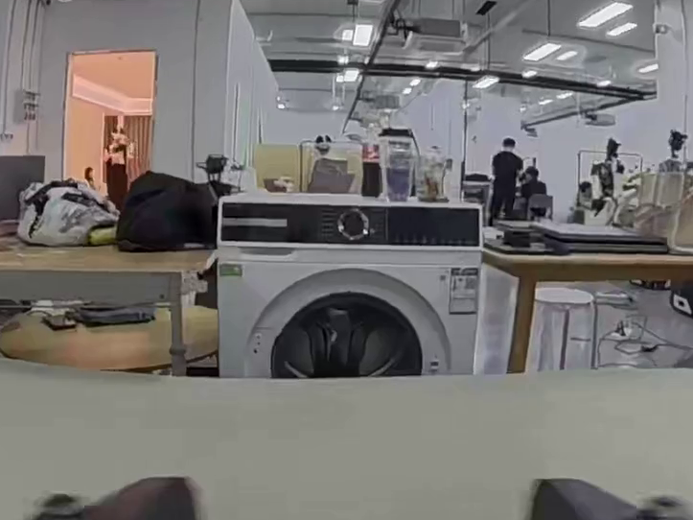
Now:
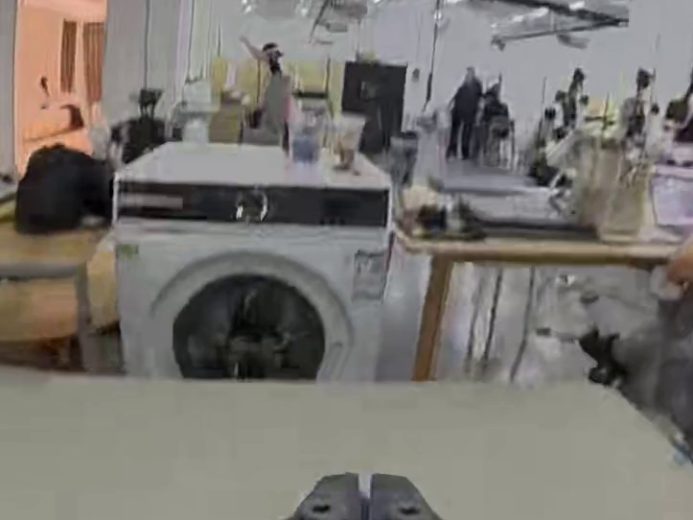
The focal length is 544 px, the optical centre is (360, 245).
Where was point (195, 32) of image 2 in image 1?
[237, 123]
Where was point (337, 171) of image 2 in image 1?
[427, 200]
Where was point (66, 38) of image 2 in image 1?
[109, 132]
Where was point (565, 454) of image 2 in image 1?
[686, 414]
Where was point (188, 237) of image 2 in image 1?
[291, 256]
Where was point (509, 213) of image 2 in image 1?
[587, 232]
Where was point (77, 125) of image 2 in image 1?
hidden
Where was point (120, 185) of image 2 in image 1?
[224, 208]
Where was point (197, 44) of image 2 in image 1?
[240, 135]
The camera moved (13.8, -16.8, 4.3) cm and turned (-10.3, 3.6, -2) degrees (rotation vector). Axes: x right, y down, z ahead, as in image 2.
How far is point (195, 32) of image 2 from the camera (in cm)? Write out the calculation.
Match in image 1: (237, 123)
Lens distortion: too large to triangulate
Estimated depth ≈ 597.6 cm
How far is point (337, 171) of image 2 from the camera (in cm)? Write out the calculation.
Match in image 1: (427, 200)
Lens distortion: small
With the camera's turn undone = (427, 200) rotated by (10.3, -3.6, 2) degrees = (397, 101)
Disparity in y = 101 - 171 = -70 px
Pixels from centre = 101 - 245 = -144 px
Depth = (focal length * move down - pixels from centre * move ahead) / disparity = (544 * (-16.8) - (-144) * 4.3) / (-70) = (-9139.2 - (-619.2)) / (-70) = -8520 / (-70) = 121.7 cm
